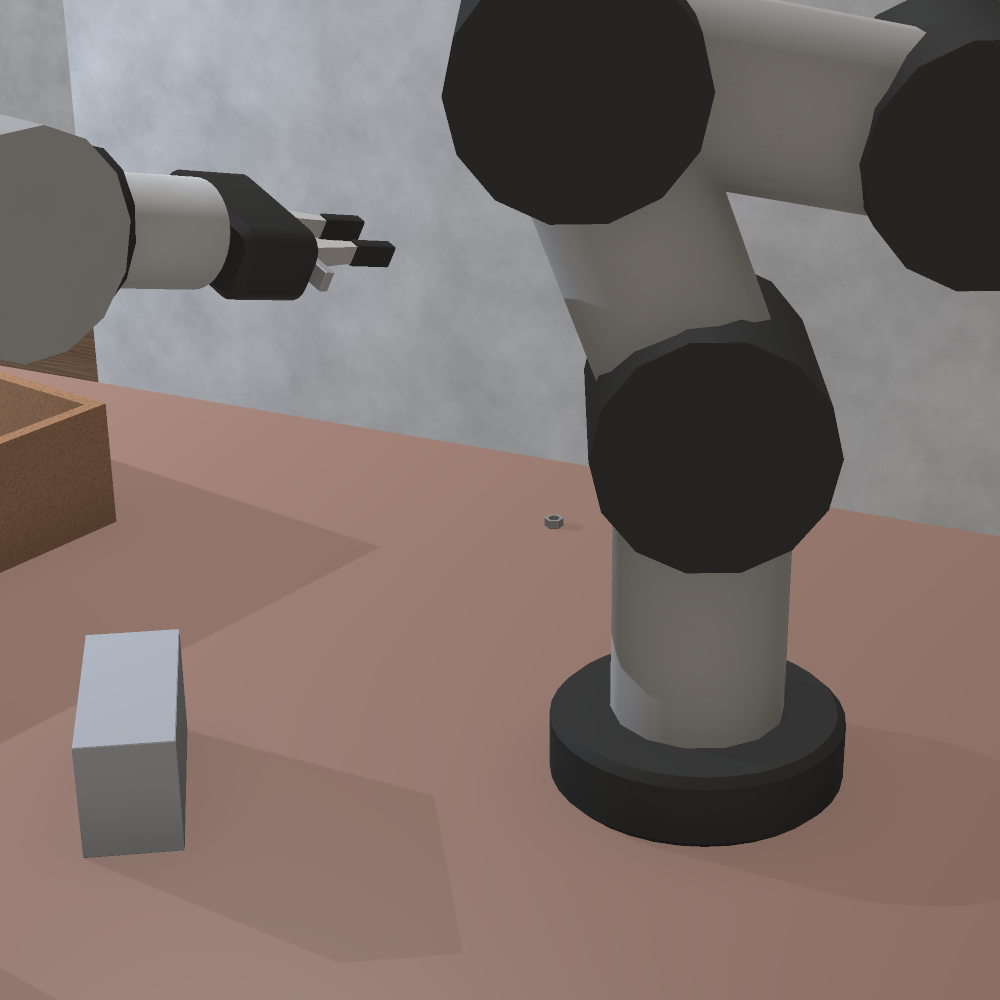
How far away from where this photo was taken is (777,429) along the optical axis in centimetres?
83.2

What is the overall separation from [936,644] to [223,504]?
17.24 inches

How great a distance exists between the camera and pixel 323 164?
1.710 m

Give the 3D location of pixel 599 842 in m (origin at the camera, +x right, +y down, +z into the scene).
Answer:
(0.044, 0.150, 0.906)

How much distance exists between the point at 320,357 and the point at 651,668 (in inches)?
36.51

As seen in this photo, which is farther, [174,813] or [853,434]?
[853,434]

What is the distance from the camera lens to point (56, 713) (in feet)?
3.337

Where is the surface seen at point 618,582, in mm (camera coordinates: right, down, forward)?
(52, 36, 910)

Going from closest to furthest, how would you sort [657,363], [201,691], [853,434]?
[657,363]
[201,691]
[853,434]

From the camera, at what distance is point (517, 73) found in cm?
77.8

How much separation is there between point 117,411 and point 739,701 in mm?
631

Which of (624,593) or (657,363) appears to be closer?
(657,363)

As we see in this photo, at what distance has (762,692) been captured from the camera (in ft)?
2.984

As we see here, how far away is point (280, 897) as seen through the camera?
870 mm

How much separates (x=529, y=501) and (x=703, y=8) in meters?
0.486

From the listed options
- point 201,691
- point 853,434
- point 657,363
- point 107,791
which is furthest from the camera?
point 853,434

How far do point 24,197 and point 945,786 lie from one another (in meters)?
0.491

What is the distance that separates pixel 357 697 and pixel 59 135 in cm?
30.9

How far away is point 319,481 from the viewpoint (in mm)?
1284

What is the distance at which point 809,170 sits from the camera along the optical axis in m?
0.827

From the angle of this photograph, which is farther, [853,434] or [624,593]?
[853,434]

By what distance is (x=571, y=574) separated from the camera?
3.795ft

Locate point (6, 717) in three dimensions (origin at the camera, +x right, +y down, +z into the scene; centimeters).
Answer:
(-24.2, 10.6, 101.4)
